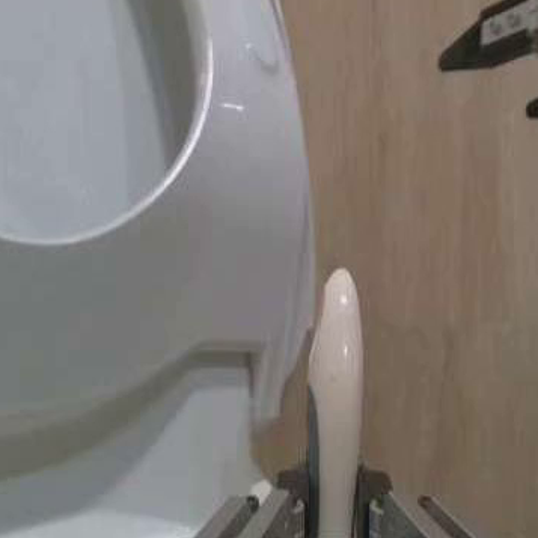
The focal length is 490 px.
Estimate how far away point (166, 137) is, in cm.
34.2
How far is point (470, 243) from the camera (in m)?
0.589
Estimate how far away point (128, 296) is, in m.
0.260
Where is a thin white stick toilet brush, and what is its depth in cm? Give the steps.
Location: (336, 401)
Endpoints: (311, 405), (362, 405)
Apparent size = 362 - 311 = 51 px
Actual size ≈ 1.9 cm
Distance = focal length * actual size / apparent size = 490 * 1.9 / 51 = 18.3 cm
